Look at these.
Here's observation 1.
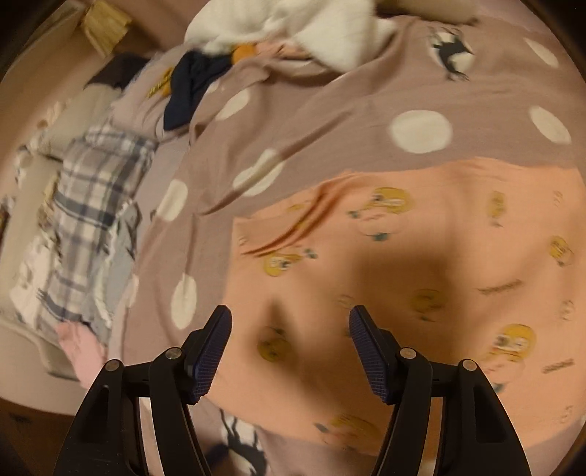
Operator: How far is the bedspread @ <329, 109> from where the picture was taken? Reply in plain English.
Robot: Along the camera's viewing axis, the bedspread @ <329, 109> is 0.218 m out.
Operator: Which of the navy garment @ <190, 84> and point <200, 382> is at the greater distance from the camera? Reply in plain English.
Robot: Of the pair the navy garment @ <190, 84> and point <200, 382>, the one farther out is the navy garment @ <190, 84>.
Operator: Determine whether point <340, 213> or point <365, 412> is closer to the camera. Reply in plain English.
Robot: Of point <340, 213> and point <365, 412>, nearest the camera position is point <365, 412>.
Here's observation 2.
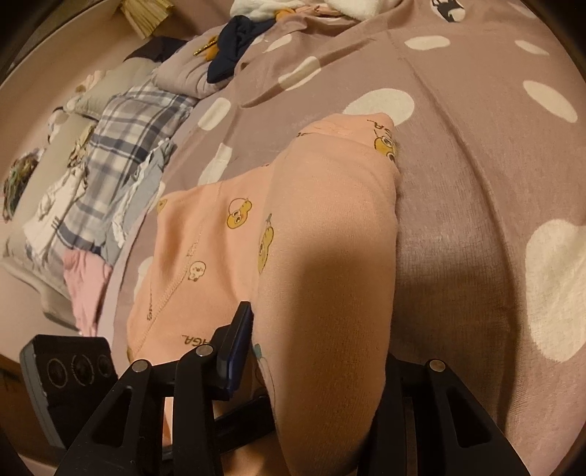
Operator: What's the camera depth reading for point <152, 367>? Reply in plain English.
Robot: From the lens, point <152, 367> is about 0.065 m away.
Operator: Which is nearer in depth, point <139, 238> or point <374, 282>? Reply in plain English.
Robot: Between point <139, 238> and point <374, 282>, the one closer to the camera is point <374, 282>.
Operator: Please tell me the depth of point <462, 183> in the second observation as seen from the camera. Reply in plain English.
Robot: From the lens, point <462, 183> in the second observation is about 0.085 m away.
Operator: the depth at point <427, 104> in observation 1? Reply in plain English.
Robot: Point <427, 104> in observation 1 is at a depth of 0.173 m.
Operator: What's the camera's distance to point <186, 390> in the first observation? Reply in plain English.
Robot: Point <186, 390> in the first observation lies at roughly 0.061 m from the camera.
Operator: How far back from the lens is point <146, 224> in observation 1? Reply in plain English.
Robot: Relative to the camera, point <146, 224> in observation 1 sits at a depth of 0.385 m.
